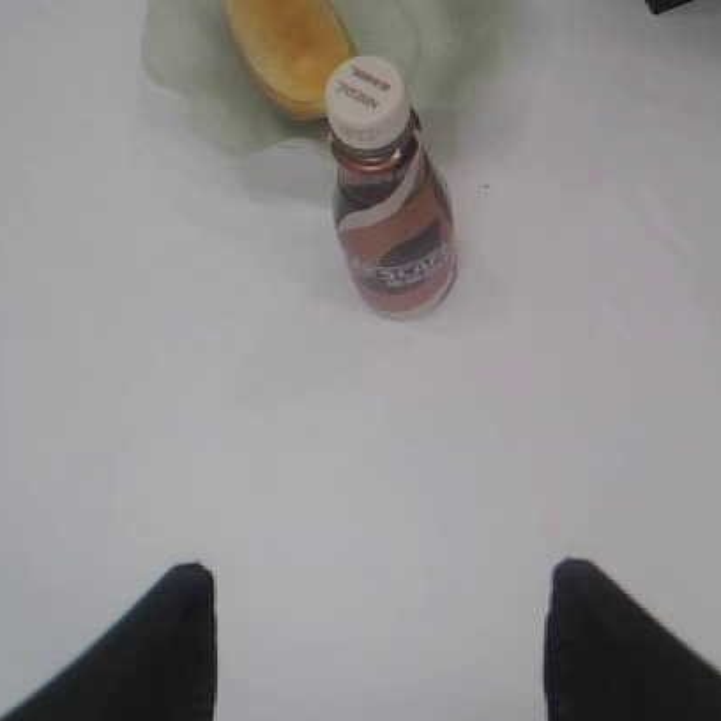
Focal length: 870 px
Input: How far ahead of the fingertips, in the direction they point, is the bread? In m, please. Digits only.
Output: 0.401
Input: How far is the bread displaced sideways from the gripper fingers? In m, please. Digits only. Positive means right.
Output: -0.042
